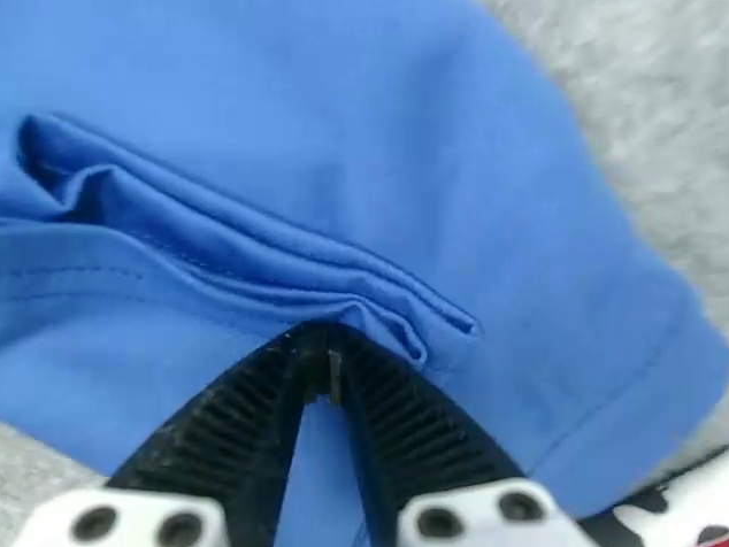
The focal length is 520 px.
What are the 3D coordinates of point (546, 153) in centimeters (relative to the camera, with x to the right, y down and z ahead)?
(3.7, -2.4, 10.6)

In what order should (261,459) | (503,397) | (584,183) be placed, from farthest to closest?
1. (503,397)
2. (584,183)
3. (261,459)

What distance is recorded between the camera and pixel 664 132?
0.108 meters

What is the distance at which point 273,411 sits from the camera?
0.318ft

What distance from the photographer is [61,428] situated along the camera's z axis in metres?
0.121

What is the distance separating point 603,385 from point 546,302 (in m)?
0.028

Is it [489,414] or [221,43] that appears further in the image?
[489,414]

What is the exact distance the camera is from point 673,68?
10.3cm

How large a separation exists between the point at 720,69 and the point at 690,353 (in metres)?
0.063

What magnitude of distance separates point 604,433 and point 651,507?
29mm

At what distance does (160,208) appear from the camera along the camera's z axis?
0.347 ft

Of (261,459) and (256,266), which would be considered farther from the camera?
(256,266)

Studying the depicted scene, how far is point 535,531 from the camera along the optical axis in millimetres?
73

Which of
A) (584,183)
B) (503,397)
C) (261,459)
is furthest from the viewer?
(503,397)

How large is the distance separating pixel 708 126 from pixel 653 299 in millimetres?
38

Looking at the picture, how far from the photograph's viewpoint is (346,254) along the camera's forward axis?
11.2cm

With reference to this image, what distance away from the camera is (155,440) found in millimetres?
89

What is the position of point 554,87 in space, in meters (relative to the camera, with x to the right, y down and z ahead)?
(0.037, -0.036, 0.102)

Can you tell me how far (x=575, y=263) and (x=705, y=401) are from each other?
0.051 metres

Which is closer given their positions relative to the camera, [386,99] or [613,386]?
[386,99]

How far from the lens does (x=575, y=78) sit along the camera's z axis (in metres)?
0.103

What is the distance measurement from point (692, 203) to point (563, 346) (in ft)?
0.137

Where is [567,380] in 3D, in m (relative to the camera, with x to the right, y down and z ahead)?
(0.049, 0.026, 0.128)
